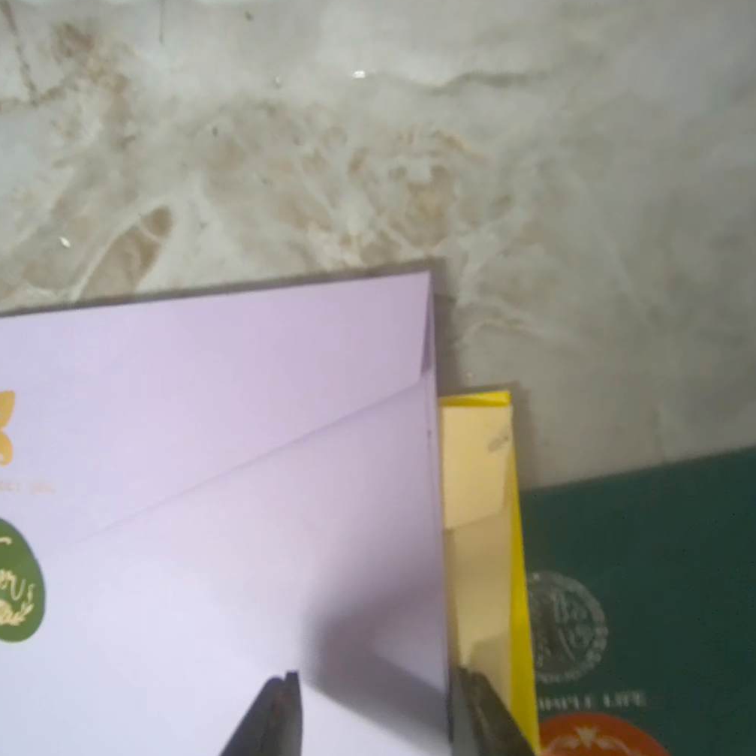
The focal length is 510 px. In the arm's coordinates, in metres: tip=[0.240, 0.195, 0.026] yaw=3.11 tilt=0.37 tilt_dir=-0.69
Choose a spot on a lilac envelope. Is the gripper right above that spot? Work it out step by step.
Lilac envelope: at (204, 452)
Going straight down, the gripper lands at: (382, 694)
Error right in the picture ≈ -0.038 m
Error up in the picture ≈ 0.041 m
Picture right, in the arm's axes = (cos(yaw), sin(yaw)) = (cos(3.11), sin(3.11)) = (-1.000, 0.032)
Picture up, in the arm's axes = (-sin(yaw), cos(yaw)) = (-0.032, -1.000)
Move = error right × picture right + error up × picture up = -0.038 × (-1.000, 0.032) + 0.041 × (-0.032, -1.000) = (0.037, -0.042) m
Target = tip + move = (0.240, 0.195) + (0.037, -0.042) = (0.277, 0.153) m
Length of the move = √(0.037² + (-0.042)²) = 0.056 m
Lined up (within 0.02 m)? 0.056 ≥ 0.02, so no
